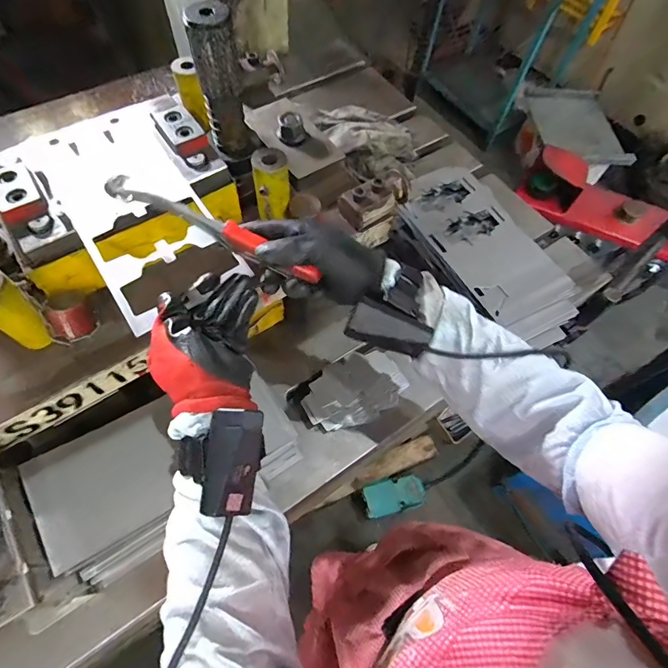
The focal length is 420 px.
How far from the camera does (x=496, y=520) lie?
149.2 cm

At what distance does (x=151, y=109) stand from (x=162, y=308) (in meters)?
0.30

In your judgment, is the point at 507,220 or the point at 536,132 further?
the point at 536,132

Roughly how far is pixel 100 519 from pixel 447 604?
363 mm

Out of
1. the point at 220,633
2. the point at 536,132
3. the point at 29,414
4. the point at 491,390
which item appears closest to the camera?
the point at 220,633

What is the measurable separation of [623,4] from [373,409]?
2.69 meters

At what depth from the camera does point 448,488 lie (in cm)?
150.0

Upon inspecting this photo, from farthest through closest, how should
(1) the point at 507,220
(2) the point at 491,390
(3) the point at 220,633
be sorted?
(1) the point at 507,220
(2) the point at 491,390
(3) the point at 220,633

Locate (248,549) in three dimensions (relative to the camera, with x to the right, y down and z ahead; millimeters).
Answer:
(-61, 155, 301)

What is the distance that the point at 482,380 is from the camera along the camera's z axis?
14.17 inches

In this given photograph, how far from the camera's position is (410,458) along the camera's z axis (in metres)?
1.36

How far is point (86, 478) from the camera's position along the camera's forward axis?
0.45m

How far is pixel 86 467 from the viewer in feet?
1.51

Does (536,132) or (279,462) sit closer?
(279,462)

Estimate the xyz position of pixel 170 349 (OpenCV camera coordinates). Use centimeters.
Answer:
(-12.8, 1.2, 32.8)

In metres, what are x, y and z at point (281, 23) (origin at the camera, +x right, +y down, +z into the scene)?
(-0.111, -0.661, 0.892)

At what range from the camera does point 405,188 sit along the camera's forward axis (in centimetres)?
55.5

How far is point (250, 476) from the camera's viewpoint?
28.1 cm

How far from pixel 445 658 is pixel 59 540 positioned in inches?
14.80

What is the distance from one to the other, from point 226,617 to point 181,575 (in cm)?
4.2

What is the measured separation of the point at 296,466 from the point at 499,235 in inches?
17.29

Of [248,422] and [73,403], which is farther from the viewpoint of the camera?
[73,403]

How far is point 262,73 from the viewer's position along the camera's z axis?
0.63 metres
